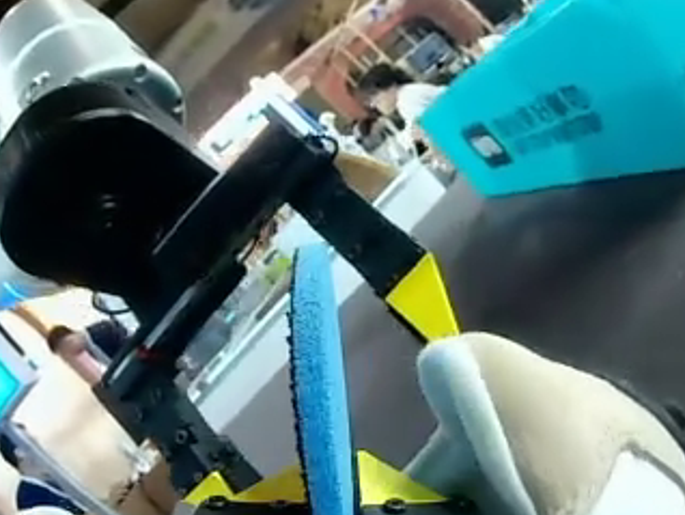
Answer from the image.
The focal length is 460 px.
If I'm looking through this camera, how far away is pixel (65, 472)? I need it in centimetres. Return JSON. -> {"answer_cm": 113.2}
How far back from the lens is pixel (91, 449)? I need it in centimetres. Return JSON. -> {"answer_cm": 315.4}
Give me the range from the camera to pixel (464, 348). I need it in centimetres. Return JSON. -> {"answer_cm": 8.6}
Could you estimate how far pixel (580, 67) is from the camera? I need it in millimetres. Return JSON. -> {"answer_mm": 272}
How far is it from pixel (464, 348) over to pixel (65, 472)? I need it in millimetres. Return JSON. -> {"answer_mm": 1535}
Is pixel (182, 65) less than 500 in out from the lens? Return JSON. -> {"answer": true}
